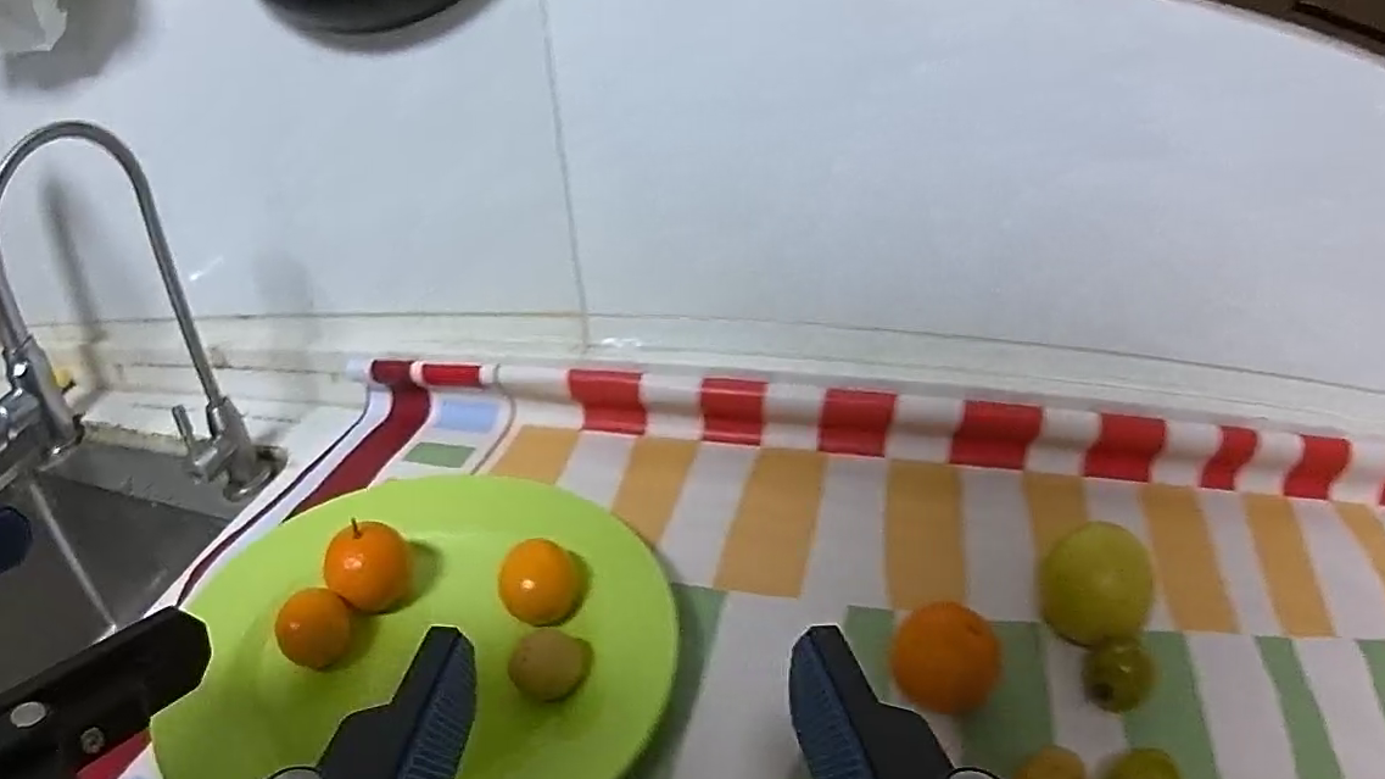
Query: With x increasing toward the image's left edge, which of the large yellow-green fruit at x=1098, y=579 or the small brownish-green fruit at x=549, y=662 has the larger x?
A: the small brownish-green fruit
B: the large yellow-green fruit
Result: A
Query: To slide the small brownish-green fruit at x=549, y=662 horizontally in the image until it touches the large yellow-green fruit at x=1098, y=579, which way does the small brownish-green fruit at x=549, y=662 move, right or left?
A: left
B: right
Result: B
